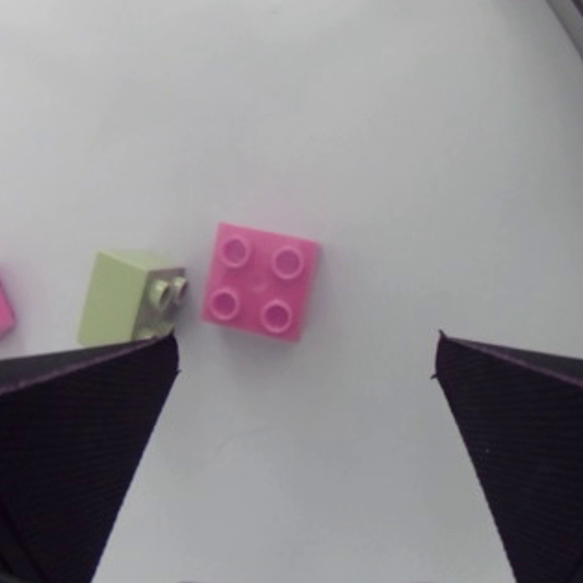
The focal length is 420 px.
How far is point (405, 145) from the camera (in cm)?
14.1
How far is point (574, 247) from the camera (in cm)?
13.6
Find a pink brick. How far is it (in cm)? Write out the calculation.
Pixel: (262, 260)
Edges: (249, 331), (269, 232)
Size in the image = sqrt((269 - 249)^2 + (331 - 232)^2) = 101 px
True size ≈ 3.0 cm
Distance from the camera = focal length * true size / size in the image = 420 * 3.0 / 101 = 12.5 cm
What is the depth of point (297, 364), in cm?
14.2
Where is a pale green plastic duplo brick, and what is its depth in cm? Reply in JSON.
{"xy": [140, 281], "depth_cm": 11.5}
